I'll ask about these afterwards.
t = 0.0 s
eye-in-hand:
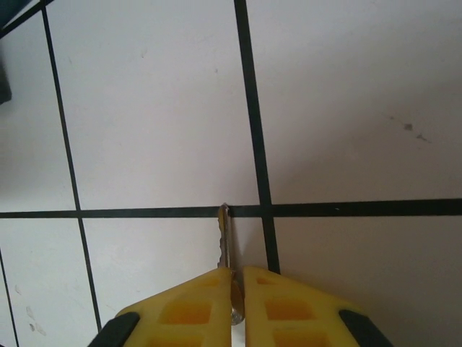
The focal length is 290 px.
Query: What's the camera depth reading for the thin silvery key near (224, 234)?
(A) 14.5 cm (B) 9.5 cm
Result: B
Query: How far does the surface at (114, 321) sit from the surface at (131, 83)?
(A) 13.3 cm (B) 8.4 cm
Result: B
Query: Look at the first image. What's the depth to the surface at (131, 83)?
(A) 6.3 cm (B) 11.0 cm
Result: B
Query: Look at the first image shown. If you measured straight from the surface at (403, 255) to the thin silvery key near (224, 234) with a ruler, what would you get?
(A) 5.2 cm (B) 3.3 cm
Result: A
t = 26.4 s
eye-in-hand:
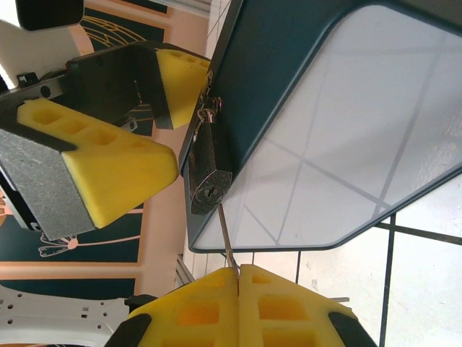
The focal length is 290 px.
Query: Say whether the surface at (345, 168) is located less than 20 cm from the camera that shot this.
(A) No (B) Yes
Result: B
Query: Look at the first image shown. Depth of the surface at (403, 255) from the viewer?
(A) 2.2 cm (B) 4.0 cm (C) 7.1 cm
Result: C
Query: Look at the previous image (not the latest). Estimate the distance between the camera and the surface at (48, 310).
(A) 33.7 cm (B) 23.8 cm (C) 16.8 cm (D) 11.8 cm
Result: C
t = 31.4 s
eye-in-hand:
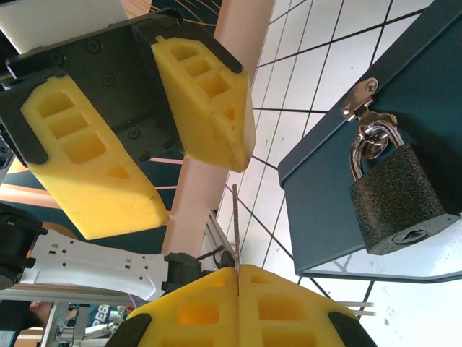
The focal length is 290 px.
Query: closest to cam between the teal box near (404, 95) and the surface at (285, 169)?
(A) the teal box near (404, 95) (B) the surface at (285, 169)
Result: A
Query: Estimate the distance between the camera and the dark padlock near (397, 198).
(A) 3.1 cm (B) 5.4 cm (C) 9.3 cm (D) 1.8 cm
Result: C
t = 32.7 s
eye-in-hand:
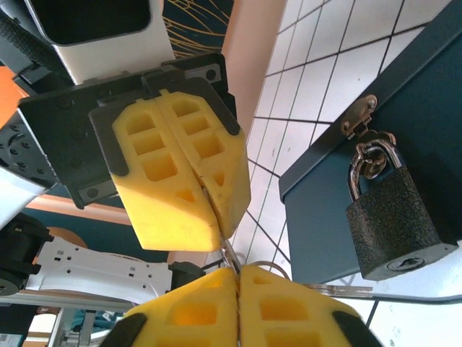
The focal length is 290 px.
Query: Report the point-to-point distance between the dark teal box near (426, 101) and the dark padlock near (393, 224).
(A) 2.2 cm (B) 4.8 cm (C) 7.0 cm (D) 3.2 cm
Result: B
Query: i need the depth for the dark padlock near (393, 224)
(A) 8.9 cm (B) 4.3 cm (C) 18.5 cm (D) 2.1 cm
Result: A
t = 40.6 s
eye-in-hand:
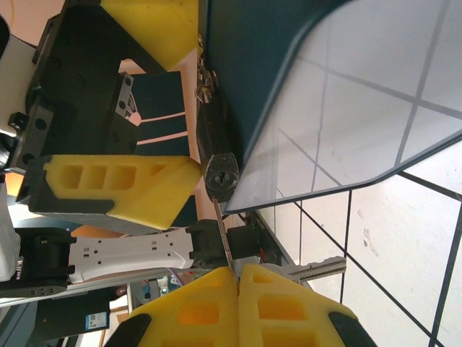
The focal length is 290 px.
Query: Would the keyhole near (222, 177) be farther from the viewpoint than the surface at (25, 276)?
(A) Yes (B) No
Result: B
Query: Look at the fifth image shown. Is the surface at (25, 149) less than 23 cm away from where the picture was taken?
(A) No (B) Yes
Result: B
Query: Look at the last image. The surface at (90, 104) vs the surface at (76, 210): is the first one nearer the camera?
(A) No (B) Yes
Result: A
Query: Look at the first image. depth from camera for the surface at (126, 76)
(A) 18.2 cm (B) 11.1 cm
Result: B
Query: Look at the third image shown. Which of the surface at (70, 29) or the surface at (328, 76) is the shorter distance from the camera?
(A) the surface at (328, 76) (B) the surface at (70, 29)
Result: B
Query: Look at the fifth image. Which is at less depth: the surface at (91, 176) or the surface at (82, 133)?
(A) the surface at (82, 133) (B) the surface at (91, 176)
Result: B
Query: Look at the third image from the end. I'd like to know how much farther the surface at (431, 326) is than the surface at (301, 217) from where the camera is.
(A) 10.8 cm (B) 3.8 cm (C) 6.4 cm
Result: B
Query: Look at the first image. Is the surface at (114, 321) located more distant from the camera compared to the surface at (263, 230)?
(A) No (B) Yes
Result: A
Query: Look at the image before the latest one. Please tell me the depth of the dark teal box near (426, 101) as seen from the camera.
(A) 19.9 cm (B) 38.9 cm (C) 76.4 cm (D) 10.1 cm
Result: D
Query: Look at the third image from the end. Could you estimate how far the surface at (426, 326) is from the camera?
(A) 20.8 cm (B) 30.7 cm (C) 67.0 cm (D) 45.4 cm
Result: A
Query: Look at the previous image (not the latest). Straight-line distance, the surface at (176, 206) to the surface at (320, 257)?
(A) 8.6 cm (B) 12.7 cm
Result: A
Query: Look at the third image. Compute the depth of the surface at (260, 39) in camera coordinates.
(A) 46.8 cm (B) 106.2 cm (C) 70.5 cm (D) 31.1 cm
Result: C
